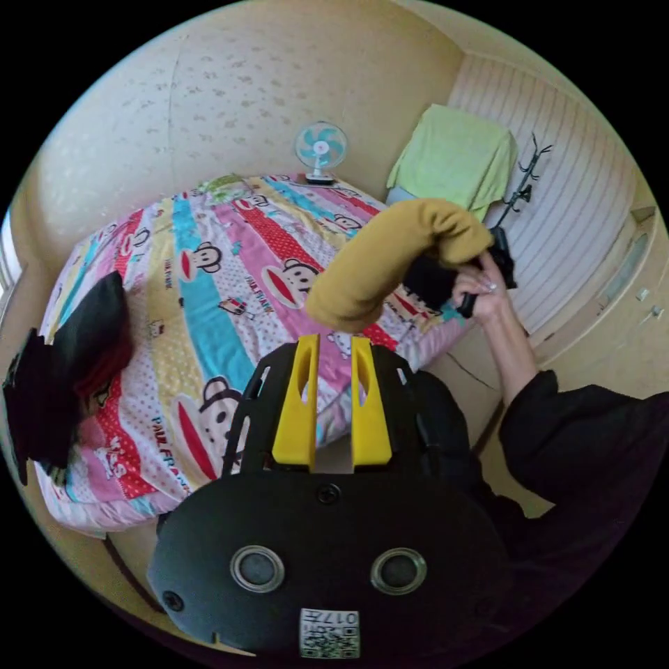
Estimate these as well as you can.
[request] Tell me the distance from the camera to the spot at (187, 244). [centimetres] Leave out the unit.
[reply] 56.7
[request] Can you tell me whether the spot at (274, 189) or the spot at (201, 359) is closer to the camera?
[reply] spot at (201, 359)
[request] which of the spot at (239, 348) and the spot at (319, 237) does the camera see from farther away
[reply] spot at (319, 237)
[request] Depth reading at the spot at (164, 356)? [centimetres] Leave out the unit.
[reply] 34.5
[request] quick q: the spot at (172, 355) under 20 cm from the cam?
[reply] no
